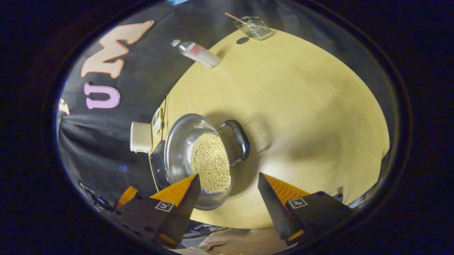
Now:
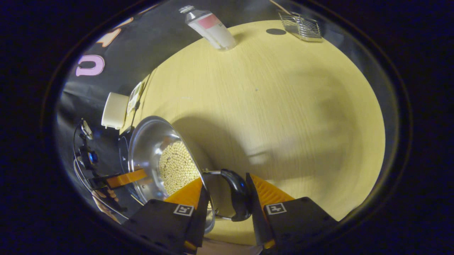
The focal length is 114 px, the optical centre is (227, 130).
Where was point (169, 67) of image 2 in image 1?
[180, 90]
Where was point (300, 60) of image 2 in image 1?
[262, 55]
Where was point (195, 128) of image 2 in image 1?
[213, 120]
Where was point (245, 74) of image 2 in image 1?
[232, 77]
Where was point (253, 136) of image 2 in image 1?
[248, 109]
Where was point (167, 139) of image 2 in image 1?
[195, 133]
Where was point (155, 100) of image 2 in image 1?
[177, 114]
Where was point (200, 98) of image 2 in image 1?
[211, 101]
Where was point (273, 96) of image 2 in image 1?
[252, 83]
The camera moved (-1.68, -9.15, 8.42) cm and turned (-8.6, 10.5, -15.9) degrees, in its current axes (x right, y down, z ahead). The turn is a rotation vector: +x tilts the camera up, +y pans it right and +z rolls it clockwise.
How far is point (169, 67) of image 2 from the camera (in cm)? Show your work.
In image 1: (180, 90)
Lens distortion: too large to triangulate
Depth ≈ 32.9 cm
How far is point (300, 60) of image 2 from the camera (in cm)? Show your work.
In image 1: (262, 55)
Lens distortion: too large to triangulate
Depth ≈ 14.1 cm
